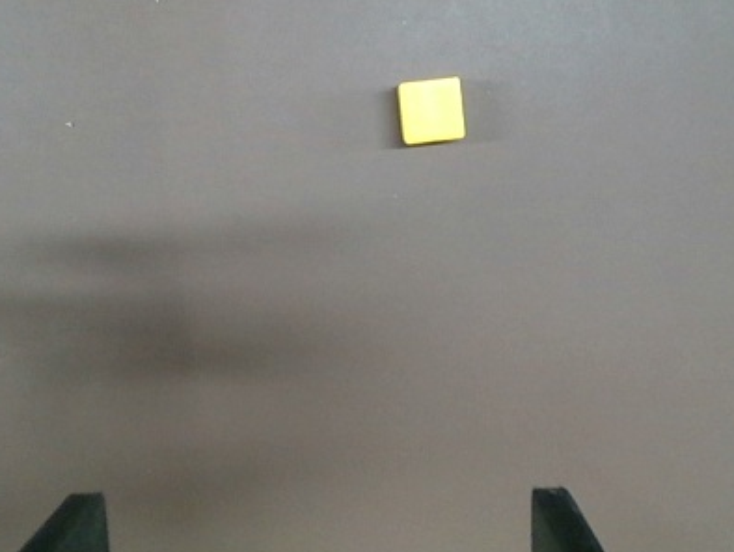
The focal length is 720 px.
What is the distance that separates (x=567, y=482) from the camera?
711mm

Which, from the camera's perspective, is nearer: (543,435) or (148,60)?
(148,60)

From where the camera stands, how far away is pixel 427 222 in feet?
2.150

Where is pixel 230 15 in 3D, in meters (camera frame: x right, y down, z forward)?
(-0.119, -0.227, 0.616)

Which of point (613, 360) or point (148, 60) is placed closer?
point (148, 60)

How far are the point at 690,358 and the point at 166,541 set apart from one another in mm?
543

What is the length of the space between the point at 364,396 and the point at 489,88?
1.010ft

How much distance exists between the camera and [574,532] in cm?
13.1

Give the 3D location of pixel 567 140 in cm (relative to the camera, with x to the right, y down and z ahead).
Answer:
(17.8, -12.0, 63.5)

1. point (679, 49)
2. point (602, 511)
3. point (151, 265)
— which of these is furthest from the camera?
point (602, 511)

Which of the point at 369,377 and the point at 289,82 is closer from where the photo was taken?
the point at 289,82

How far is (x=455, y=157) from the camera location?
2.103 ft

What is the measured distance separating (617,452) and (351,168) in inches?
14.72

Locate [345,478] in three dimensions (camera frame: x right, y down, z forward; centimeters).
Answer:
(-2.1, 19.7, 71.6)

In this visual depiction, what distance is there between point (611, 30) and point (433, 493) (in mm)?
462

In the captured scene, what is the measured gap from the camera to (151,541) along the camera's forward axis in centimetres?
73.8

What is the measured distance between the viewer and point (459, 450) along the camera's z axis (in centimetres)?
70.6

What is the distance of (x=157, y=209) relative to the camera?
65.8 centimetres

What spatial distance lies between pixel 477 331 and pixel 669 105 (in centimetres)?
26.4

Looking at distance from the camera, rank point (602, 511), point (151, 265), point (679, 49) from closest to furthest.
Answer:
point (679, 49) < point (151, 265) < point (602, 511)

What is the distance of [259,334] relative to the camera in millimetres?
684

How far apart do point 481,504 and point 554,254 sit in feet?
0.845

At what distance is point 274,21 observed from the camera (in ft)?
2.024
